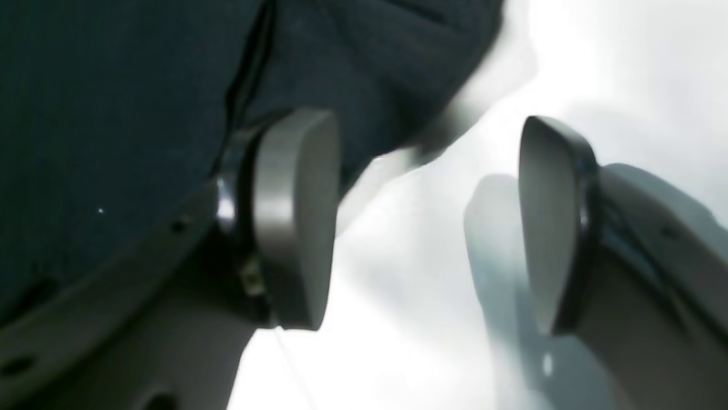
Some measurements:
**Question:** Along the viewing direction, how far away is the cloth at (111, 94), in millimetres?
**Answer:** Somewhere near 285 millimetres.

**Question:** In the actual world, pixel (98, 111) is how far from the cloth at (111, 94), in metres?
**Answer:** It comes to 0.015 metres.

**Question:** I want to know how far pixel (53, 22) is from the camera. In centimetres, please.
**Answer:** 31.9 centimetres, roughly.

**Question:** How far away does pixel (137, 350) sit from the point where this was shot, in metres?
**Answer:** 0.067 metres from the camera.

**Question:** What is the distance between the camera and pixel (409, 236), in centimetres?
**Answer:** Approximately 18.0 centimetres.

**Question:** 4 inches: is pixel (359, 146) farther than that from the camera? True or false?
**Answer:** True.

